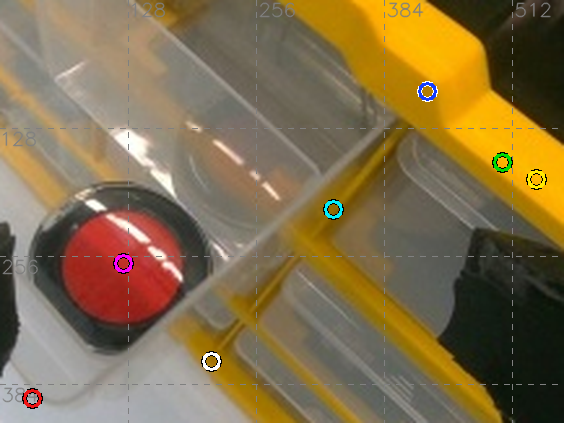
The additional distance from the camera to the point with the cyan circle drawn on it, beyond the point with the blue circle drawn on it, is 6.8 centimeters.
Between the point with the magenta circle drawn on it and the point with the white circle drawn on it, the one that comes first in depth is the point with the magenta circle drawn on it.
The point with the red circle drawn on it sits 35.4 centimeters from the camera.
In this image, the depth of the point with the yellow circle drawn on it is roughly 13.3 centimeters.
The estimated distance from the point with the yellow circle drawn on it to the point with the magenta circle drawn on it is 12.0 centimeters.
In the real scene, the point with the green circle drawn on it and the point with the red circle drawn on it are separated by 33.6 centimeters, point to point.
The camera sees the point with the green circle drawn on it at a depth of 13.3 centimeters.
